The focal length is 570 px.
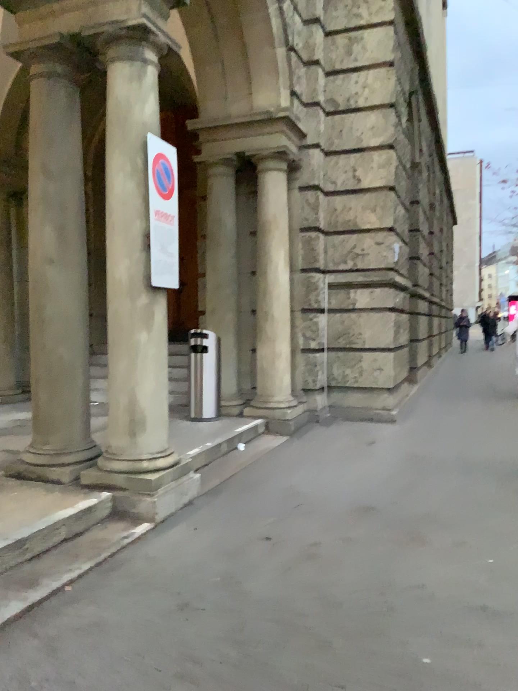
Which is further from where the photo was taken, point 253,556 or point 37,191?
point 37,191

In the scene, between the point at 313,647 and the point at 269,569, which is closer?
the point at 313,647

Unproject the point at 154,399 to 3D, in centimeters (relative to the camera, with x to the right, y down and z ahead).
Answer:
(-71, 42, 393)

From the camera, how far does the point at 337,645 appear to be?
237cm

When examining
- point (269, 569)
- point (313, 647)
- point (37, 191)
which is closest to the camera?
point (313, 647)

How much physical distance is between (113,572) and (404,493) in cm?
224

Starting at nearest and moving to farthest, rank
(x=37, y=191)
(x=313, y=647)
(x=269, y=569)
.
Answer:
(x=313, y=647) < (x=269, y=569) < (x=37, y=191)

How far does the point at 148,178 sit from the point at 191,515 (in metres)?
2.28

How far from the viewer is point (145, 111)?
12.8ft

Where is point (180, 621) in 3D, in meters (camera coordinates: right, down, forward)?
(-0.34, 1.25, 2.55)

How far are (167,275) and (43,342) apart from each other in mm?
1070

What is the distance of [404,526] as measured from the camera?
12.0 feet

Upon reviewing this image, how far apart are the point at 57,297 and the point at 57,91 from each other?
147cm

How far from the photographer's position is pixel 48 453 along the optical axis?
4.14 metres

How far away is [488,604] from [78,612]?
6.24ft

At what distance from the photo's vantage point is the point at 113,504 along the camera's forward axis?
379cm

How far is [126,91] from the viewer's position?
12.7 feet

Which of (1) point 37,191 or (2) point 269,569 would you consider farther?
(1) point 37,191

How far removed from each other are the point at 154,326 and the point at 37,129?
163 cm

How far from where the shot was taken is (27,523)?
3191mm

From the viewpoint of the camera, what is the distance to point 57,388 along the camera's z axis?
13.7 ft

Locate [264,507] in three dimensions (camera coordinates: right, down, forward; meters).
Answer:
(0.05, 1.19, 4.02)

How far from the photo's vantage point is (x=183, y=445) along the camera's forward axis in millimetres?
4328
